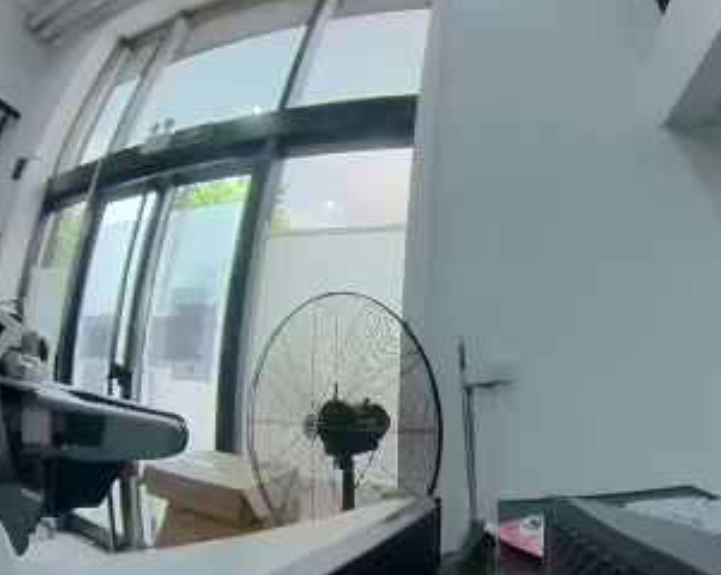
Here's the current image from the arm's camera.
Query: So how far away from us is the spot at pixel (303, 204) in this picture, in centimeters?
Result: ~202.8 cm
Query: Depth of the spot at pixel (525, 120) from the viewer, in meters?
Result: ~1.412 m
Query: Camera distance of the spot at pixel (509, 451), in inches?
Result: ~43.1 in
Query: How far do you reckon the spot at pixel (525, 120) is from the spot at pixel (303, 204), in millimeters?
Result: ~1205 mm
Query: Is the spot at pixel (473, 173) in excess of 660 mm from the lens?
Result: Yes
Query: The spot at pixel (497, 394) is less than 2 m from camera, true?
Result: Yes
